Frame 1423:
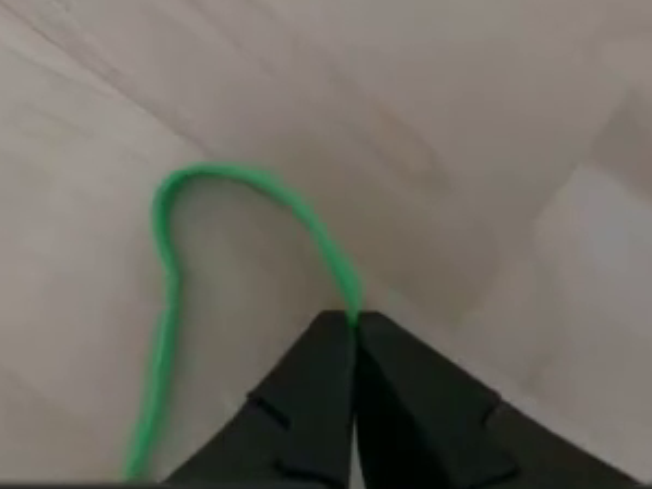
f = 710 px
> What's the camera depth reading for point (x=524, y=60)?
10.2 centimeters
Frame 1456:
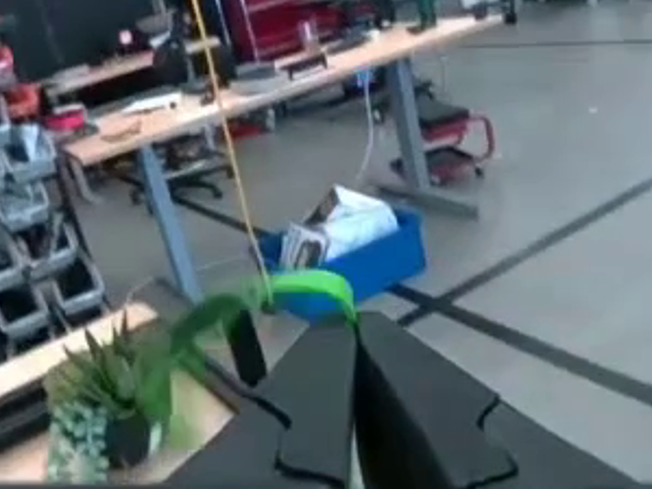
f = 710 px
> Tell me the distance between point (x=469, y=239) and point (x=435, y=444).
274.5 centimeters
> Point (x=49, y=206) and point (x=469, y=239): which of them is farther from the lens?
point (x=469, y=239)
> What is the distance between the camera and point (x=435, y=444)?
6.7 centimeters
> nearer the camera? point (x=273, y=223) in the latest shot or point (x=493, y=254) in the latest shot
point (x=493, y=254) in the latest shot
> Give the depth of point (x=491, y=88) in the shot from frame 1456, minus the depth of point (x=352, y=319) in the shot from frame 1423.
454.1 centimeters
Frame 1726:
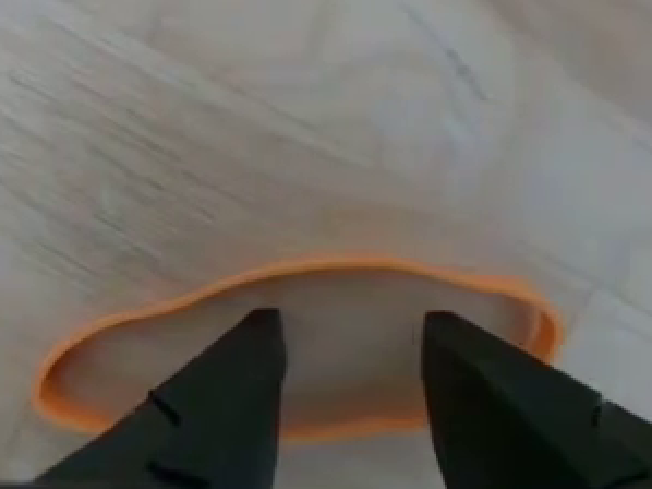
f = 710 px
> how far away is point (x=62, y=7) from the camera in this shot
8.0 centimeters
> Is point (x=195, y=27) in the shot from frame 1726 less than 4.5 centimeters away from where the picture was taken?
no
